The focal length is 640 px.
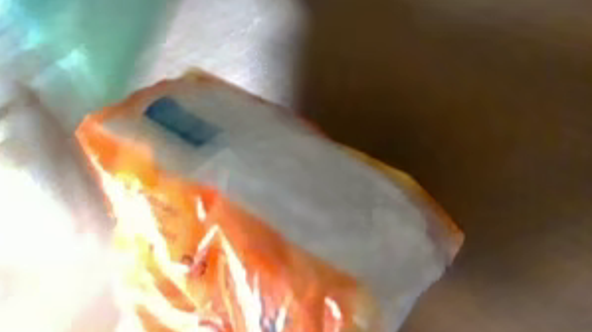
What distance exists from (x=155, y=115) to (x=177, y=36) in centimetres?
3.5

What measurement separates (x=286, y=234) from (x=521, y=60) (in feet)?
0.11

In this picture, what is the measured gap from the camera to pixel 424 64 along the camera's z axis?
8.5 cm

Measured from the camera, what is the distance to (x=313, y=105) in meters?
0.10

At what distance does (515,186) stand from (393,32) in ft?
0.09

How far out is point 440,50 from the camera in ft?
0.27

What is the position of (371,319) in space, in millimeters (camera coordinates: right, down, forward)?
(8, 16, 70)

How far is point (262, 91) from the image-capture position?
110 millimetres

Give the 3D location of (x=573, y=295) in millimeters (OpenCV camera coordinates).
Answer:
(36, 17, 85)

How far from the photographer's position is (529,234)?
0.09m

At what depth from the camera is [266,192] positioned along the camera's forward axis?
0.08 meters

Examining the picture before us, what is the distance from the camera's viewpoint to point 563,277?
85 millimetres

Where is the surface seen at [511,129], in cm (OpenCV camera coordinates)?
(2.7, -0.5, 8.0)

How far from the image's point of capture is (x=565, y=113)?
0.245 feet

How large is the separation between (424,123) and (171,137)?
1.36 inches

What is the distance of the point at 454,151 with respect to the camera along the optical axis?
3.46 inches

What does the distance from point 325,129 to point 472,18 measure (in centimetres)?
3.3

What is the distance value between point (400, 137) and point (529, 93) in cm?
2.1
